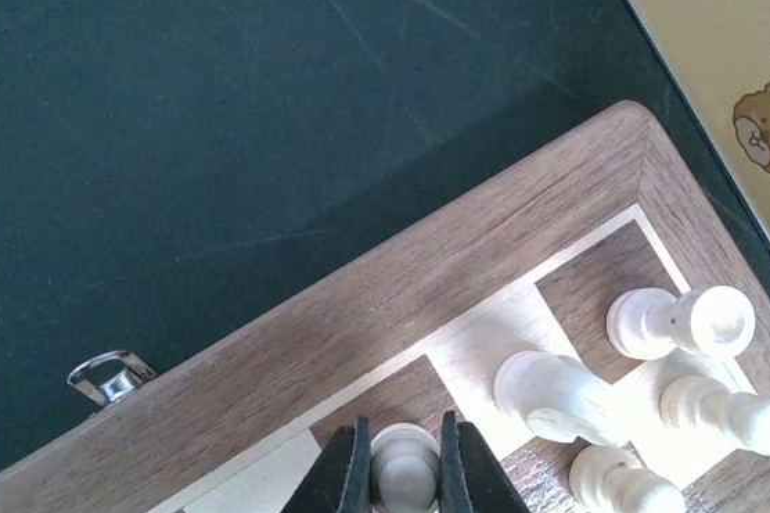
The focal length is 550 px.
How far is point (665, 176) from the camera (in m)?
0.135
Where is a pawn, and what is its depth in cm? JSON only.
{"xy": [712, 320], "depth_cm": 9.9}
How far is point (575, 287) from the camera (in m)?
0.129
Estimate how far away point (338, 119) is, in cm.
15.1
